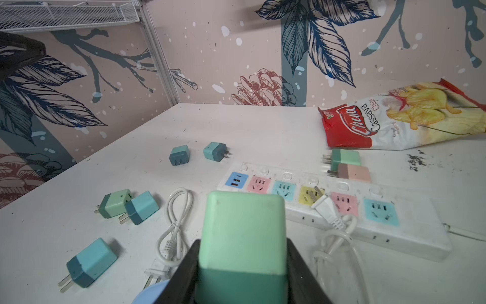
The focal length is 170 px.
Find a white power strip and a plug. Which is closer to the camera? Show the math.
White power strip: at (399, 221), depth ≈ 20.8 cm
Plug: at (90, 263), depth ≈ 23.6 cm
Depths: 20.8 < 23.6
Closer: white power strip
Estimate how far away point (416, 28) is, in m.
0.409
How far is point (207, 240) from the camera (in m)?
0.078
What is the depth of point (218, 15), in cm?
59.3
